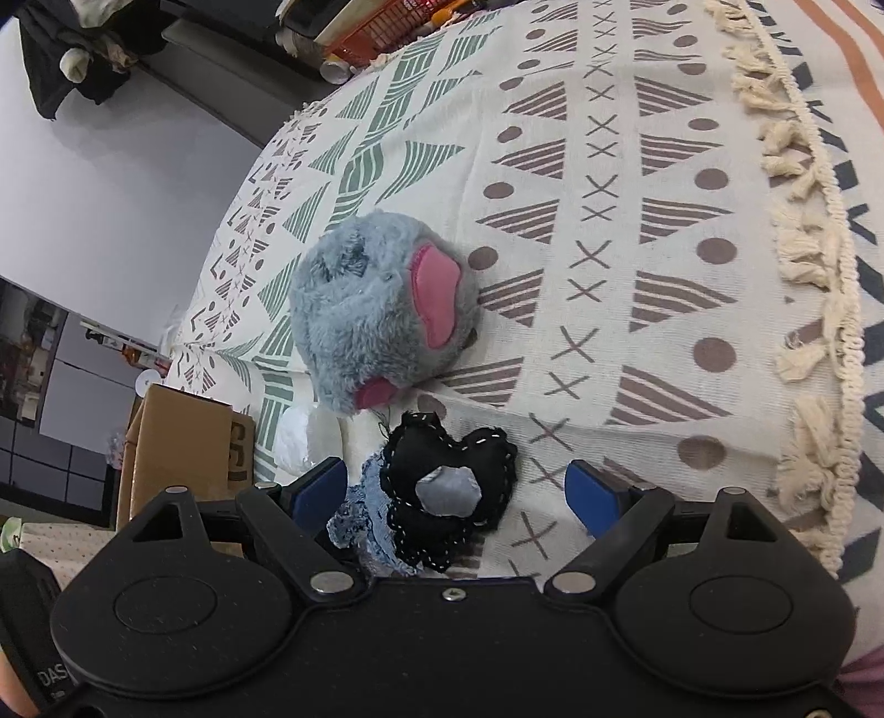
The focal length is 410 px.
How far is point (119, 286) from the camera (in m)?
1.073
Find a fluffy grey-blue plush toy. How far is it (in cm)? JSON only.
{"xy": [382, 297], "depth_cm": 16.0}
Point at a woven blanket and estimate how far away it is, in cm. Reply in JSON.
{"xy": [664, 263], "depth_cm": 15.9}
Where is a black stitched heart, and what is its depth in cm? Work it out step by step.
Position in the image: (419, 447)
Endpoints: (380, 479), (504, 508)
Span in the image = √((504 - 380)² + (508 - 479)²) = 127 px
Real span ≈ 5.2 cm
Distance from the camera = focal length × real span / span in the image = 410 × 5.2 / 127 = 16.8 cm
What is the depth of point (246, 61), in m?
0.544
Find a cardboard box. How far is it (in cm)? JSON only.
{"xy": [182, 439], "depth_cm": 25.1}
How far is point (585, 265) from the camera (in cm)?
18.2
